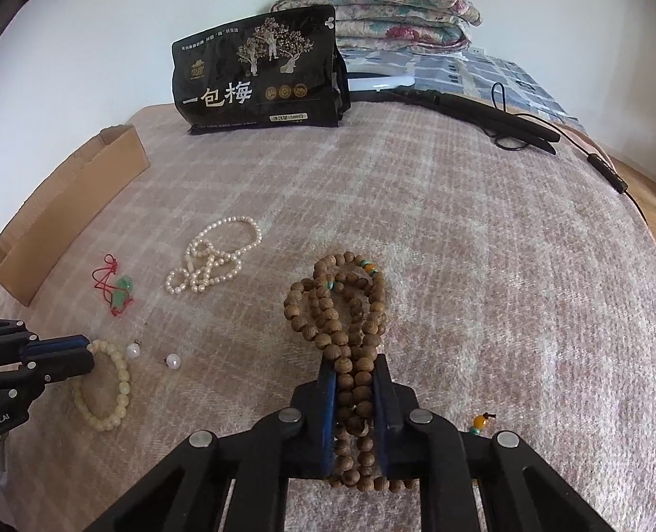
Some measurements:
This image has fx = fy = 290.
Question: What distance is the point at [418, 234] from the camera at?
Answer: 17.9 cm

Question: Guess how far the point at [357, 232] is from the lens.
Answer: 18.5 cm

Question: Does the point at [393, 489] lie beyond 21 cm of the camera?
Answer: No

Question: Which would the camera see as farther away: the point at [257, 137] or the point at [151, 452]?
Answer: The point at [257, 137]

